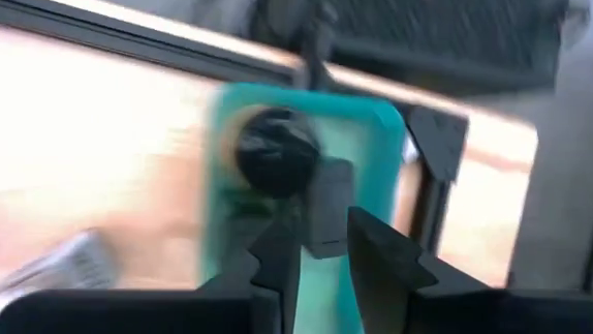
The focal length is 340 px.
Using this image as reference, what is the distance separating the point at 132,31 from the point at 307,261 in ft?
0.712

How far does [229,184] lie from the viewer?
18.3 cm

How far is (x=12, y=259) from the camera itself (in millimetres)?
223

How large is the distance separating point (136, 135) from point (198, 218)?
7.6cm

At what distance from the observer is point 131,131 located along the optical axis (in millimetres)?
235

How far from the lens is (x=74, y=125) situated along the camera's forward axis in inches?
8.83

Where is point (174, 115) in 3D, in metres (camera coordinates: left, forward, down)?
(0.090, 0.242, -0.038)

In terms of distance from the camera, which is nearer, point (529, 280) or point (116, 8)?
point (116, 8)

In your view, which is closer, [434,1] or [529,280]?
[434,1]

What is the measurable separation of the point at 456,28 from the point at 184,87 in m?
0.571

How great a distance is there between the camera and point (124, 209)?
23.9 centimetres

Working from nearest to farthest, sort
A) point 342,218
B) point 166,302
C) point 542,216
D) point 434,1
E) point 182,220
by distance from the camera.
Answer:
point 166,302, point 342,218, point 182,220, point 434,1, point 542,216

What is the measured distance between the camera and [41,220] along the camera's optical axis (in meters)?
0.225

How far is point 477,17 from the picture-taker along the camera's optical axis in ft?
2.070

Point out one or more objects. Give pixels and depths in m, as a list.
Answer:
- black-lidded jar (277,156): 0.157 m

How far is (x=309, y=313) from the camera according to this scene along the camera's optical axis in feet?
0.951

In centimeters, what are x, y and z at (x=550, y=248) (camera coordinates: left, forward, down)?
(-104.2, 138.2, 33.5)

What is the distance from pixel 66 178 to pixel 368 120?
8.78 inches
